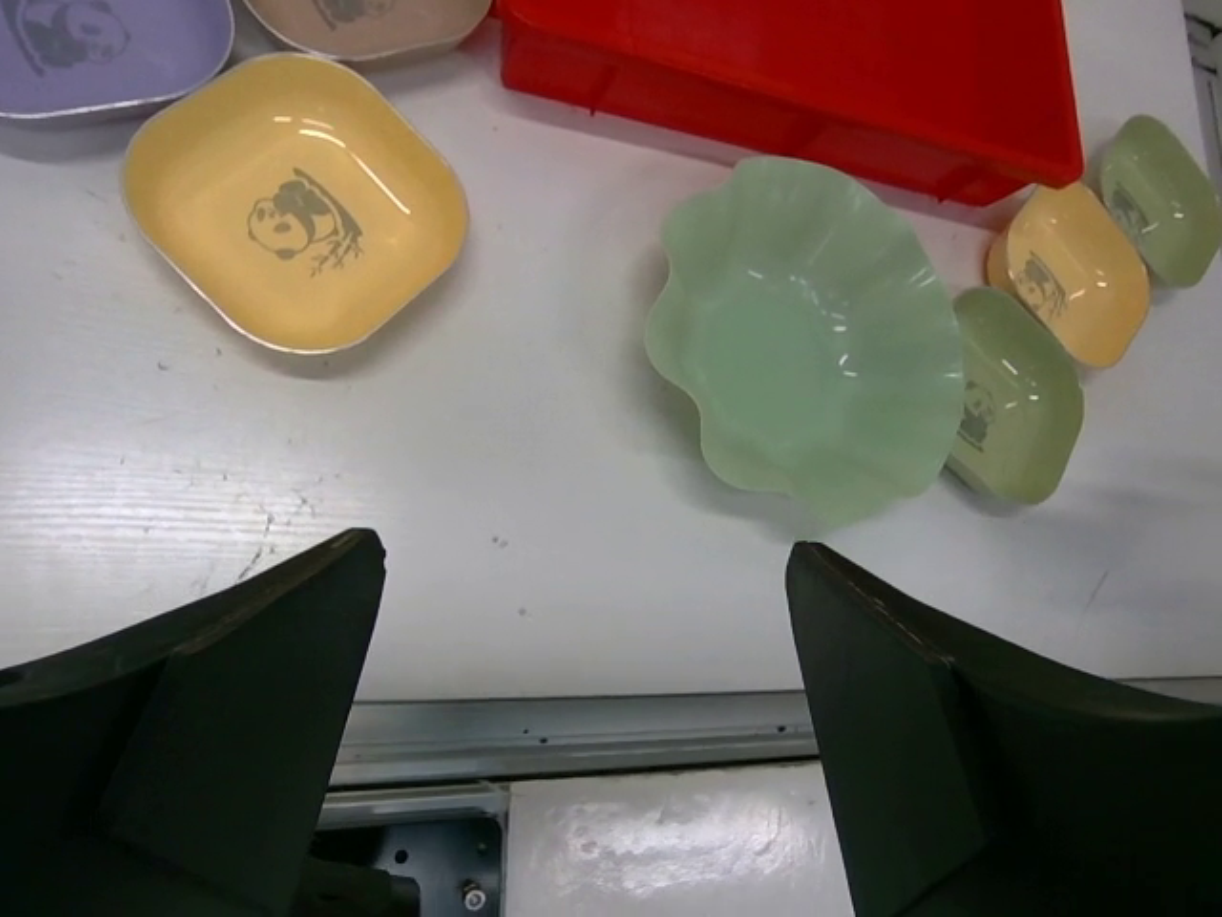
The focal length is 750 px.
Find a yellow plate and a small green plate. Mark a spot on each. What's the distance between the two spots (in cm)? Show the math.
Yellow plate: at (281, 186), depth ≈ 39.7 cm
Small green plate: at (1020, 425), depth ≈ 57.5 cm
Offset across the image ≈ 50.5 cm
Depth offset = 57.5 - 39.7 = 17.8 cm
Total distance = sqrt(offset across the image^2 + depth offset^2) = sqrt(50.5^2 + 17.8^2) = 53.5 cm
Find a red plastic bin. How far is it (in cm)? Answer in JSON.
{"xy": [930, 96], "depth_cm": 60.2}
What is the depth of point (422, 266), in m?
0.406
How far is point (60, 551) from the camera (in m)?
0.336
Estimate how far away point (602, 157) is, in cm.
47.9
